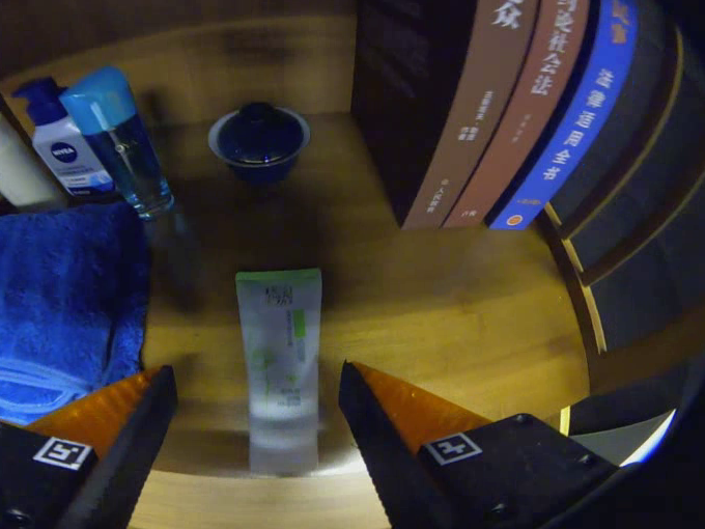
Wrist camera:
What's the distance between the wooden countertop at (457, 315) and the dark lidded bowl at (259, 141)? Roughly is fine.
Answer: Looks like 200 mm.
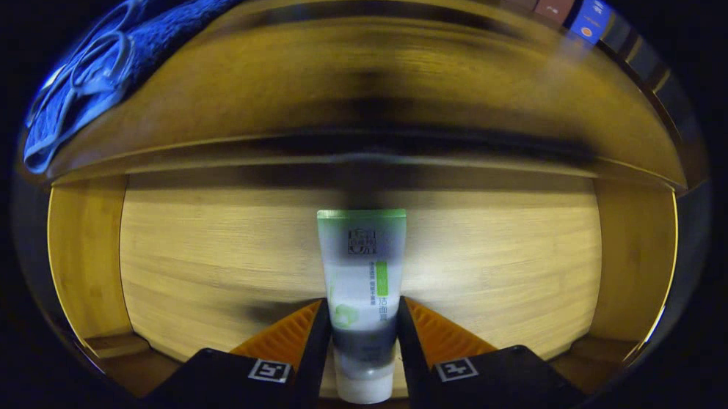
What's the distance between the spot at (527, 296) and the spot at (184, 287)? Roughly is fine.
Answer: Looks like 282 mm.
